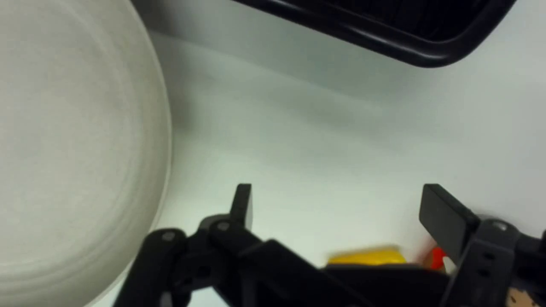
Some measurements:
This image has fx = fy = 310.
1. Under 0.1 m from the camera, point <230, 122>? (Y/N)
N
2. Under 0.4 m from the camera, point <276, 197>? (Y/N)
Y
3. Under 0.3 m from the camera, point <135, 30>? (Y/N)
Y
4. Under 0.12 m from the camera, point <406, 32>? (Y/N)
N
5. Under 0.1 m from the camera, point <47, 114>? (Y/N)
N
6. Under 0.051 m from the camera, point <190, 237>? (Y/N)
N
